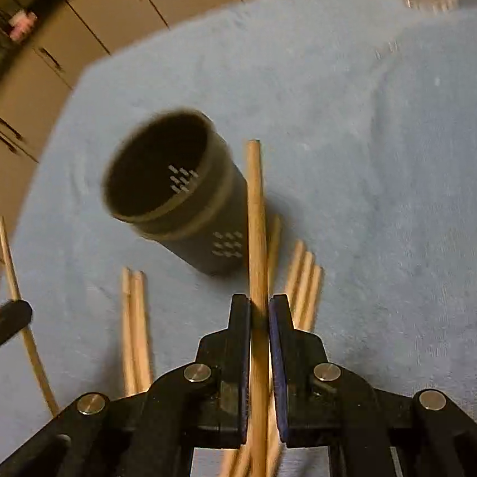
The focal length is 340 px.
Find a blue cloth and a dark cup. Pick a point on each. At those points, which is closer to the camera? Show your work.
Blue cloth: pixel (453, 184), depth ≈ 22.1 cm
Dark cup: pixel (184, 209), depth ≈ 18.2 cm
Depths: 18.2 < 22.1
Answer: dark cup
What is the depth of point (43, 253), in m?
0.358
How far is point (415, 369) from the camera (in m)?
0.178
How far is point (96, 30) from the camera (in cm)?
133.6
